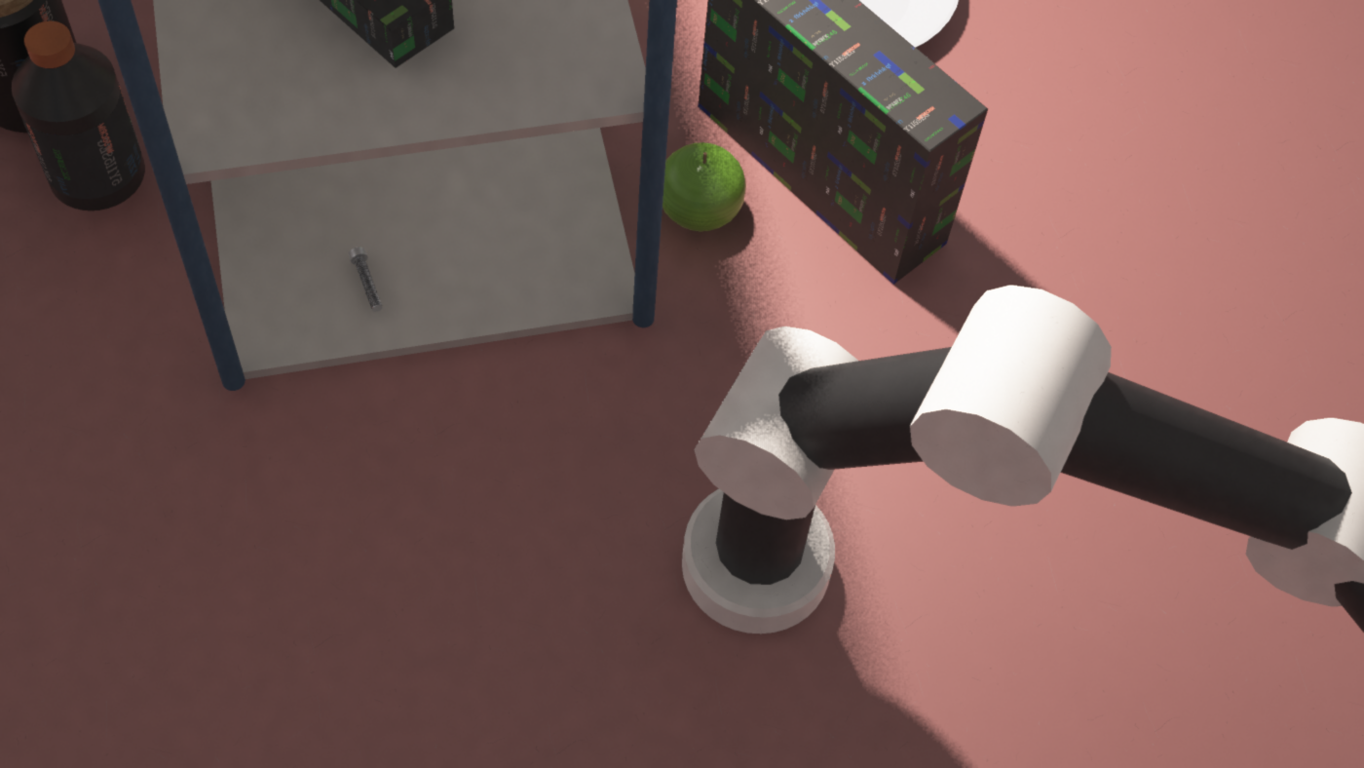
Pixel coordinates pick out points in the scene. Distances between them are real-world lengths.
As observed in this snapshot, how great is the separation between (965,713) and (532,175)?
50.4cm

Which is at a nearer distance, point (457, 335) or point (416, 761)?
point (416, 761)

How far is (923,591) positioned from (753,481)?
234 mm

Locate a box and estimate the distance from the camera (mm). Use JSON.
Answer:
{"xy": [844, 120], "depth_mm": 1270}

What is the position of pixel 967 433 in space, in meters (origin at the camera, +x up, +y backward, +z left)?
(-0.024, -0.894, -0.139)

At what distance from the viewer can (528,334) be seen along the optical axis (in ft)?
4.295

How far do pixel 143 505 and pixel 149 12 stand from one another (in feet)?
1.418

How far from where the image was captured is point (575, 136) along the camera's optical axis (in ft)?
4.560

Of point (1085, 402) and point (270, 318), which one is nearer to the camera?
point (1085, 402)

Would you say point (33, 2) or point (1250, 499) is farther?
point (33, 2)

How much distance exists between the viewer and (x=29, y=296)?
1305 millimetres

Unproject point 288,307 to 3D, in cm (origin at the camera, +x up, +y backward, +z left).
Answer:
(5.4, -130.1, 27.7)

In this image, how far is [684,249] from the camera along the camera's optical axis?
1355 mm

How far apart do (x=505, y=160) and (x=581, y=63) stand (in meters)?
0.253

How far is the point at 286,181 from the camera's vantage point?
1.355 m

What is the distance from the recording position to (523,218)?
1350mm

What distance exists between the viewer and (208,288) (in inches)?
45.95

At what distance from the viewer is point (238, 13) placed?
1.140 metres
